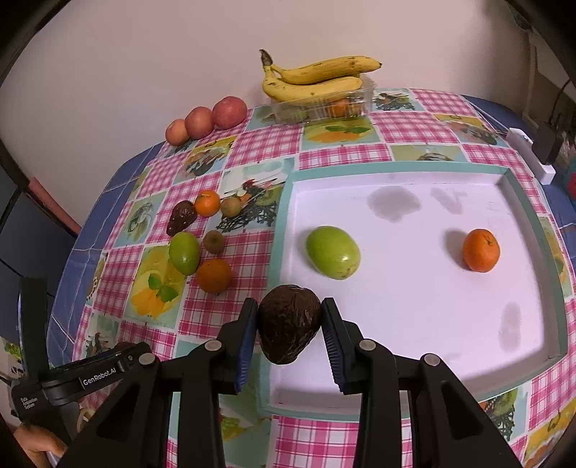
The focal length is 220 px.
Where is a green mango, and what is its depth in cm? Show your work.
Position in the image: (333, 252)
Endpoints: (311, 231), (353, 273)
Apparent span = √((353 - 311)² + (273 - 231)²) = 59 px
Actual span ≈ 4.9 cm
Depth = focal length × actual span / apparent span = 220 × 4.9 / 59 = 18.3 cm
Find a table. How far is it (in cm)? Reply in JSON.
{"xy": [335, 155], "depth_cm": 27.0}
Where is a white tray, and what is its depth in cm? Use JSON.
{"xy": [414, 306], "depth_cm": 15.7}
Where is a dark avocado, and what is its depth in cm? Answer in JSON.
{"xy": [289, 329], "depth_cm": 10.2}
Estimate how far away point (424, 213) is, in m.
0.196
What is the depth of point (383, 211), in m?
0.211
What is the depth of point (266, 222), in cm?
25.2
